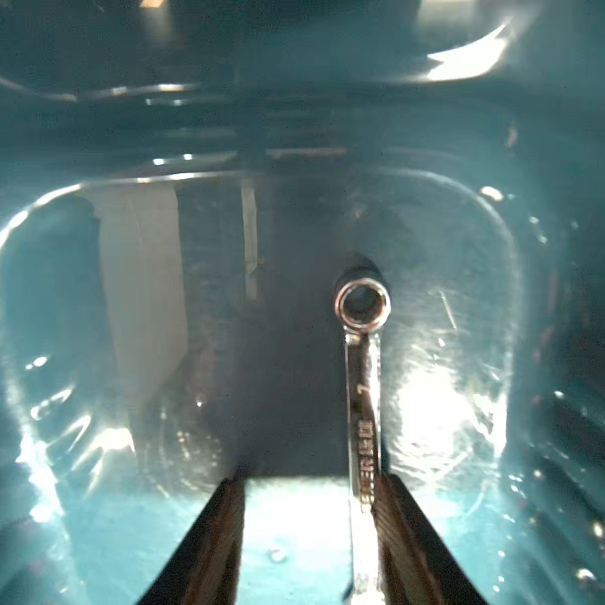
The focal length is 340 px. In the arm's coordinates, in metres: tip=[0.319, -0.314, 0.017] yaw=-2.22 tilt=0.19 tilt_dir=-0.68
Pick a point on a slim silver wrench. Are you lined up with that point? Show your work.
Slim silver wrench: at (362, 301)
Where the gripper would land: (310, 488)
Error right in the picture ≈ 0.013 m
Error up in the picture ≈ 0.052 m
Picture right, in the arm's axes = (cos(yaw), sin(yaw)) = (cos(-2.22), sin(-2.22)) = (-0.605, -0.797)
Picture up, in the arm's axes = (-sin(yaw), cos(yaw)) = (0.797, -0.605)
Move = error right * picture right + error up * picture up = 0.013 * (-0.605, -0.797) + 0.052 * (0.797, -0.605) = (0.034, -0.042) m
Goal = tip + move = (0.319, -0.314) + (0.034, -0.042) = (0.353, -0.356) m
Distance to move = sqrt(0.034^2 + (-0.042)^2) = 0.054 m
Lined up (within 0.02 m)? 0.054 >= 0.02, so no
